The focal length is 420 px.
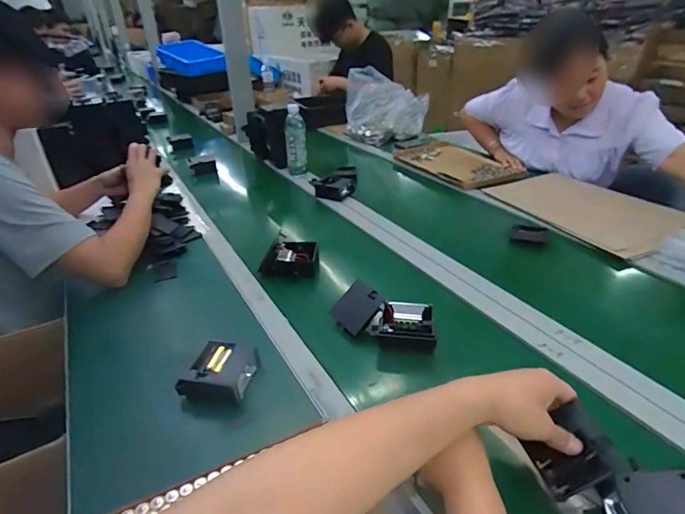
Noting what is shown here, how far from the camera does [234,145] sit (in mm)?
1740

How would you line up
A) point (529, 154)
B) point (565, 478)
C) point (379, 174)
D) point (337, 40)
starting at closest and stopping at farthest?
point (565, 478) < point (529, 154) < point (379, 174) < point (337, 40)

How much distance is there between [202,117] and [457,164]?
1467 mm

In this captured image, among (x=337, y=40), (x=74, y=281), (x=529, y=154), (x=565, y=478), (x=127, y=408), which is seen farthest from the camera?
(x=337, y=40)

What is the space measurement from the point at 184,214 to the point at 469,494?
3.303ft

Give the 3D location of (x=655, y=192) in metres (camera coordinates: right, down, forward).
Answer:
(1.048, -0.214, 1.402)

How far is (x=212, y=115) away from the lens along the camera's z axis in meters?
2.286

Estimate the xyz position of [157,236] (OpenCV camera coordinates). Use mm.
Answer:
(-442, -50, 1000)

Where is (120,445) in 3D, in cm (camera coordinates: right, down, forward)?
(-31.1, 26.4, 58.8)

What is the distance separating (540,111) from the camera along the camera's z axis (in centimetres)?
135.1

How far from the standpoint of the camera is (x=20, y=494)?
0.565m

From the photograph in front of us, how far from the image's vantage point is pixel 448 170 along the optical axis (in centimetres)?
146.4

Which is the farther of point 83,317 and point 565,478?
point 83,317

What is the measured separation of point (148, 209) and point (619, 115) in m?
1.333

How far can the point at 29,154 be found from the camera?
1.057 m

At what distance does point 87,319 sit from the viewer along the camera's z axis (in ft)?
2.755

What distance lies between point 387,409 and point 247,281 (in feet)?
1.706

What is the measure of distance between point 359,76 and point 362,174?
1.349 feet

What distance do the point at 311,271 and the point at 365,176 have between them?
1.004 meters

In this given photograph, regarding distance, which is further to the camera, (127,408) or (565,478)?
(127,408)

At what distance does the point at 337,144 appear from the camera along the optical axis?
1855 mm

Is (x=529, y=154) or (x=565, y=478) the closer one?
(x=565, y=478)

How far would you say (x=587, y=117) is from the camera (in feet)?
4.254
